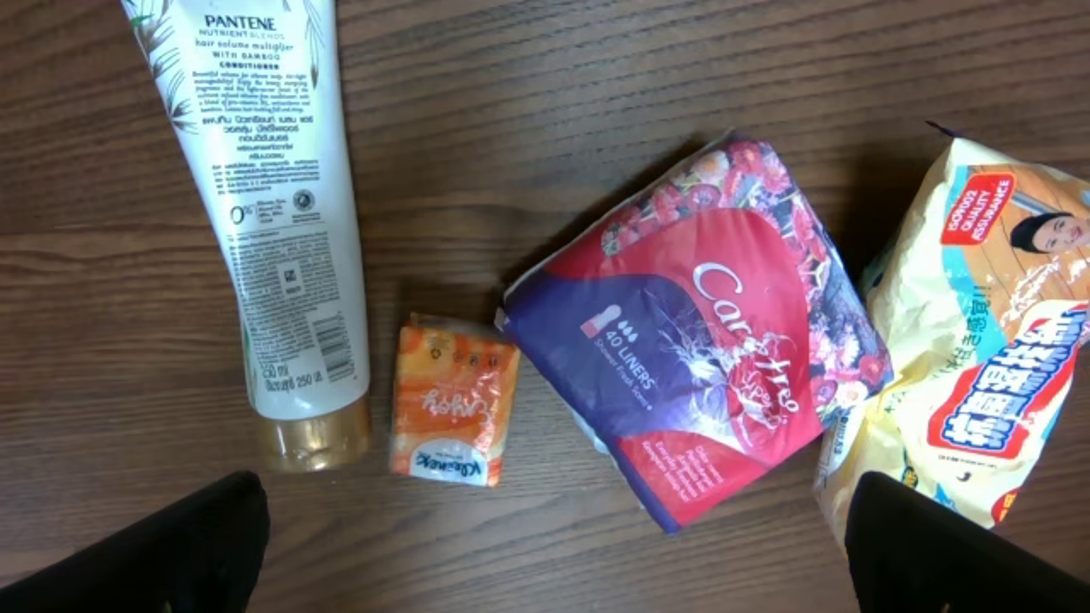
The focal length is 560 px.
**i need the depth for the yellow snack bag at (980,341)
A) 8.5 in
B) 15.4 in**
A

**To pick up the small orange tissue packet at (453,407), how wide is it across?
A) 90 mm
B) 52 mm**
B

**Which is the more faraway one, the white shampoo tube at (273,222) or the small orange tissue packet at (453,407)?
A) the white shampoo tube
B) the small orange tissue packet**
B

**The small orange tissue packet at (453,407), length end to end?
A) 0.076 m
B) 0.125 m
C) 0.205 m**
A

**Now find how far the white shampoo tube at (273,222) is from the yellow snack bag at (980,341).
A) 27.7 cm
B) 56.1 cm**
A

